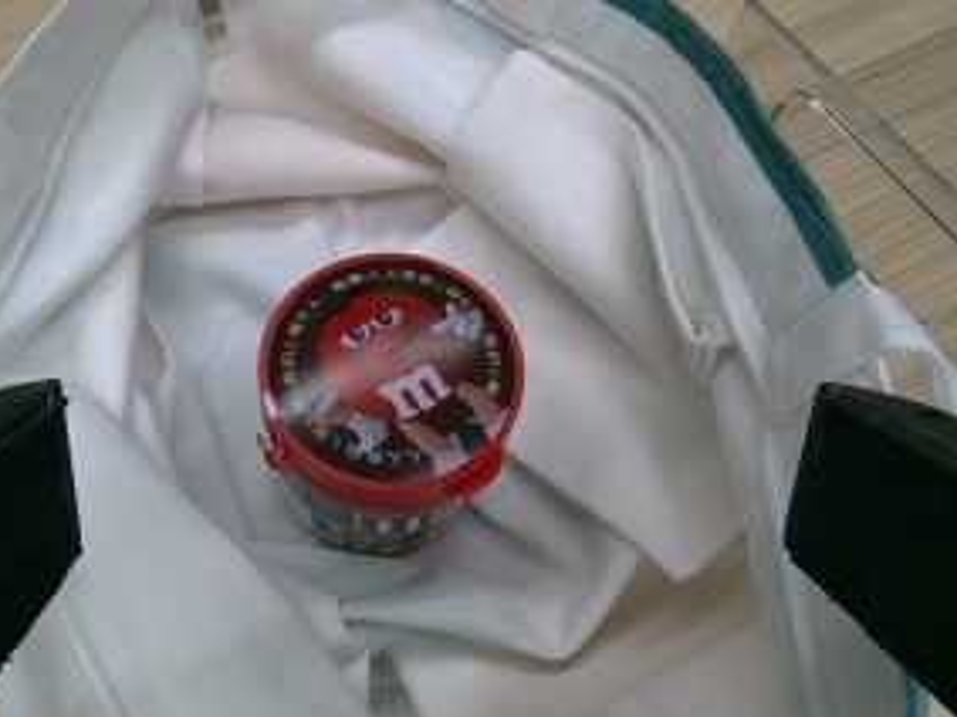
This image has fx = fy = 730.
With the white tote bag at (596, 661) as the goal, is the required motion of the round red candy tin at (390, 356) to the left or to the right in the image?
Right.

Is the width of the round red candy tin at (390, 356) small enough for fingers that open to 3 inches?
Yep.

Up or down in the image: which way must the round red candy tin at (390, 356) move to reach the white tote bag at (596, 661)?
Down.

